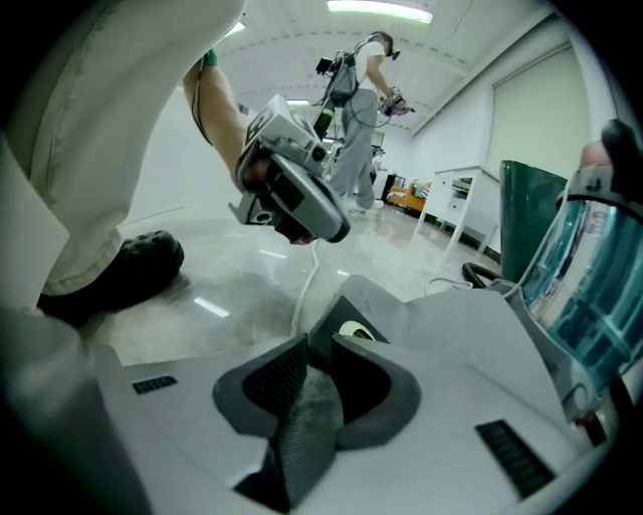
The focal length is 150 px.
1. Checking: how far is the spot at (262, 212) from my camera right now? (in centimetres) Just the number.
17.1
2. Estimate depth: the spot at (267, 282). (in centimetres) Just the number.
23.9
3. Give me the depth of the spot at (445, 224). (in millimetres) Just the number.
1839
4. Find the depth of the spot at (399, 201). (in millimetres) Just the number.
2501
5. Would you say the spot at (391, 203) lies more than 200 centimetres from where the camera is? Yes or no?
Yes.
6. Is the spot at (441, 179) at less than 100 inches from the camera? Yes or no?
Yes.
